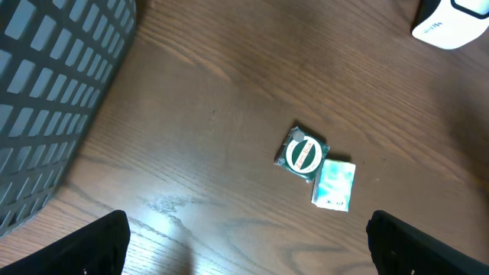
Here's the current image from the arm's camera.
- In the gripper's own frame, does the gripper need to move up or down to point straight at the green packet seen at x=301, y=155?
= down
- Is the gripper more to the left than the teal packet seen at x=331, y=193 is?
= Yes.
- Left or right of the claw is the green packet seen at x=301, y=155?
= right
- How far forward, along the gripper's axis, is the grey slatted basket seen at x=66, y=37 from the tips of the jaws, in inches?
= 6.1
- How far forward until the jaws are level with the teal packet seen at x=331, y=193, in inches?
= 9.1
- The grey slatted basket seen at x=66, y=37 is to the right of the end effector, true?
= No.
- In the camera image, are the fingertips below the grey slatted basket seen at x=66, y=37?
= Yes.
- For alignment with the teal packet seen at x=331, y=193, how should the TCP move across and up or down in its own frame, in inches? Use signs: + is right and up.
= (5.1, -6.7)
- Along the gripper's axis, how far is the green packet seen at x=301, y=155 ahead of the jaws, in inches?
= 10.1
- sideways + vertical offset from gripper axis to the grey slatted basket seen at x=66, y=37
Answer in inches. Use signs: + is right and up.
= (-6.1, 2.2)
